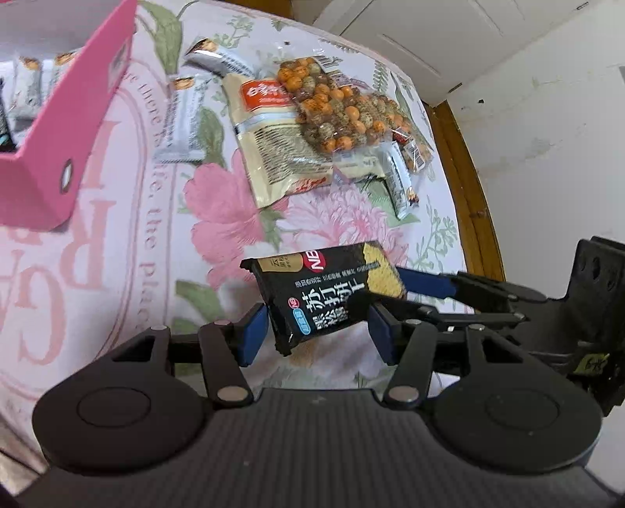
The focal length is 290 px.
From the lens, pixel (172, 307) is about 7.9 in away.
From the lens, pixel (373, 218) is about 13.6 in away.
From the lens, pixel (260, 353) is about 9.1 in away.
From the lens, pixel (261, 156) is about 10.3 in away.
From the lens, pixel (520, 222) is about 49.0 in away.
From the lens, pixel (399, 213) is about 14.4 in away.
